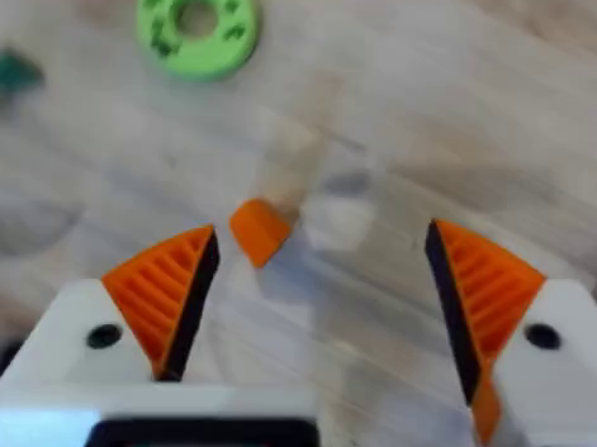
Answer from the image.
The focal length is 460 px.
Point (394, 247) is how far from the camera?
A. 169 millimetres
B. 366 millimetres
B
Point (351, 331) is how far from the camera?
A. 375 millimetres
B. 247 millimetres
A
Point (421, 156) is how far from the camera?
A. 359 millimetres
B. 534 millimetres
A
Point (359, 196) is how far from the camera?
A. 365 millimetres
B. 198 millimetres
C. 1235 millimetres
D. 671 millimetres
A
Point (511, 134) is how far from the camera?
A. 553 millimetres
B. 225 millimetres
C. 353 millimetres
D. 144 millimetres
C
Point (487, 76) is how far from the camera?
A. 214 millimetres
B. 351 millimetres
B
